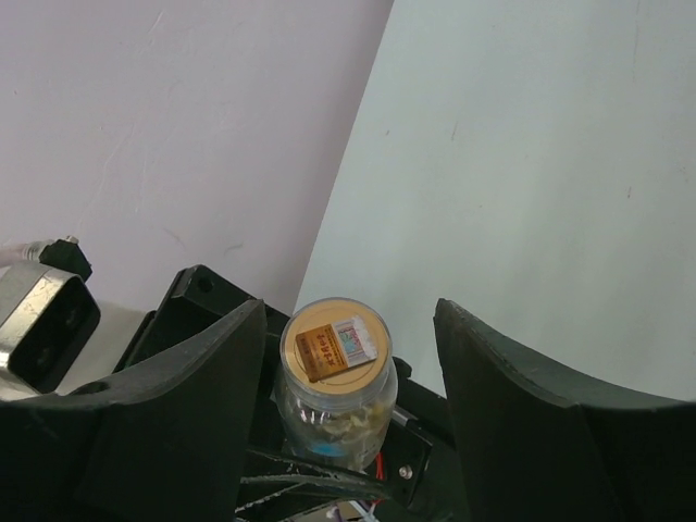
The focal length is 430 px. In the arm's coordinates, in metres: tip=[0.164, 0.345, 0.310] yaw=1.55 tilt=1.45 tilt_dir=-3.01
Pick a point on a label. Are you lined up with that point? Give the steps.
Label: at (332, 348)
Where the gripper would land if it went straight down: (664, 401)
Offset right in the image ≈ -0.011 m
Offset up in the image ≈ -0.011 m (as if seen from straight overhead; perspective puts the point's pixel above the landing spot)
Image right, in the arm's axes = (cos(yaw), sin(yaw)) = (cos(1.55), sin(1.55)) = (0.021, 1.000)
Image up, in the arm's axes = (-sin(yaw), cos(yaw)) = (-1.000, 0.021)
Move = offset right × image right + offset up × image up = -0.011 × (0.021, 1.000) + (-0.011) × (-1.000, 0.021) = (0.011, -0.011) m
Target = tip + move = (0.164, 0.345) + (0.011, -0.011) = (0.175, 0.334) m
Length of the move = √(0.011² + (-0.011)²) = 0.016 m
Lined up (within 0.02 m)? 0.016 < 0.02, so yes
